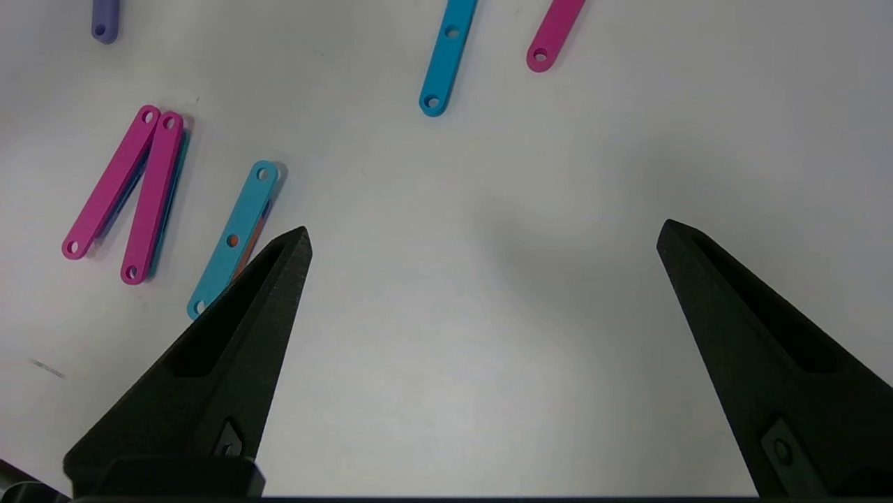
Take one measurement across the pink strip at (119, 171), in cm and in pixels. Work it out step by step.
Physical size ≈ 12.9 cm
Edge pixels: (70, 259), (156, 108)
Size in pixels = √((156 − 70)² + (259 − 108)²) = 174 px
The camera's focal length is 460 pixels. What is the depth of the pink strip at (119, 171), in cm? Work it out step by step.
Distance from the camera = focal length × physical size / size in pixels = 460 × 12.9 / 174 = 34.1 cm
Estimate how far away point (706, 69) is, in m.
0.28
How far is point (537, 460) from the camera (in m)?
0.26
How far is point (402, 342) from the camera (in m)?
0.29
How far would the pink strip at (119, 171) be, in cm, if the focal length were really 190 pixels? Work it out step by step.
Distance from the camera = focal length × physical size / size in pixels = 190 × 12.9 / 174 = 14.1 cm
